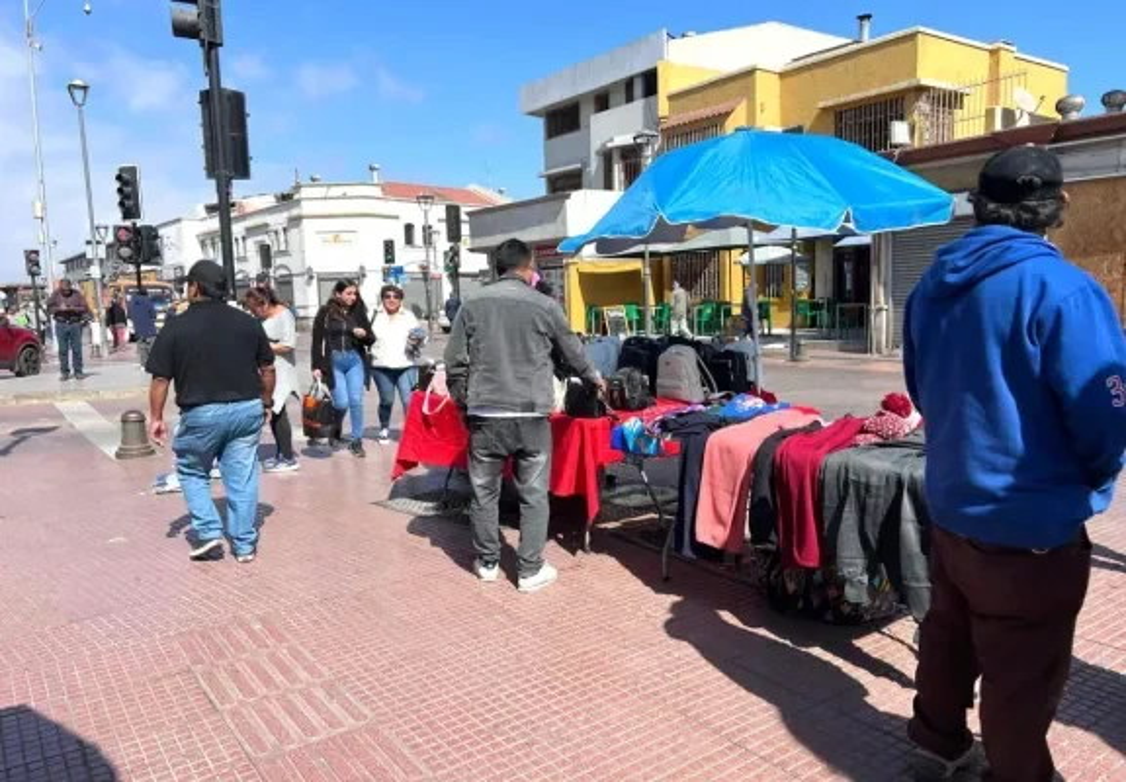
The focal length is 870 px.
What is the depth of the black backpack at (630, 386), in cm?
522.7
